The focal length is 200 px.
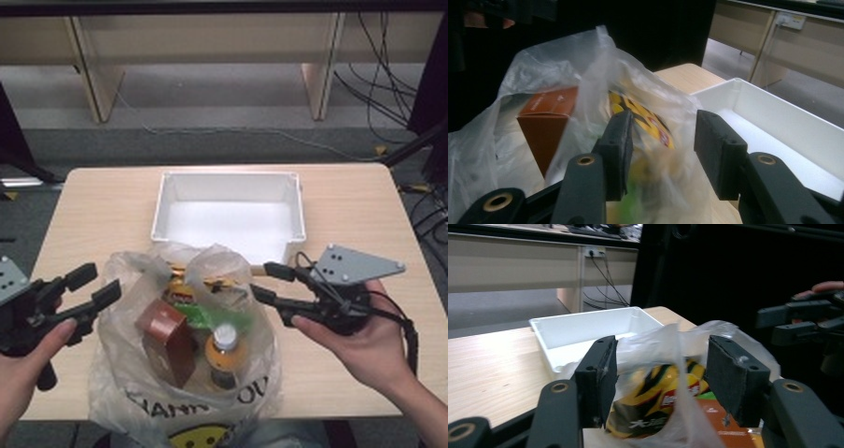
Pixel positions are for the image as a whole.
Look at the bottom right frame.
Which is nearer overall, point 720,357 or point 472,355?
point 720,357

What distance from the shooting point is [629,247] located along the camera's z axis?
1.243 m

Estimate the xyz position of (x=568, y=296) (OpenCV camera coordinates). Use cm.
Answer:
(-57.5, -29.8, 152.6)

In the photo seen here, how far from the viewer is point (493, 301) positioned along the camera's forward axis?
1784 mm

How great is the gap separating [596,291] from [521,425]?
1.499 meters

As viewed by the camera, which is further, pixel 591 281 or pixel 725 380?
pixel 591 281

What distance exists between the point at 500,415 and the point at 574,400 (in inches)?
14.29

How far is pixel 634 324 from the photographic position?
2.013 ft

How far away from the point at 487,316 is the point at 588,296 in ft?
2.683

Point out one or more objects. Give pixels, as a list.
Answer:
- yellow-and-black snack packet (658, 395)

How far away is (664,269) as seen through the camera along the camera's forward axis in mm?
1013

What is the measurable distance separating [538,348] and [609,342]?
1.543 feet

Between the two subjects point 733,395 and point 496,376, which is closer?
point 733,395

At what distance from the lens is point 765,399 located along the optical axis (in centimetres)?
6.9

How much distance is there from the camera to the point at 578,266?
1.194 metres

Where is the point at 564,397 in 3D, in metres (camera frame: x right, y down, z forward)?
(-0.025, 0.019, 0.062)

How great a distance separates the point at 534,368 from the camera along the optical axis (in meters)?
0.437

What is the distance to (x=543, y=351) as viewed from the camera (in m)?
0.386
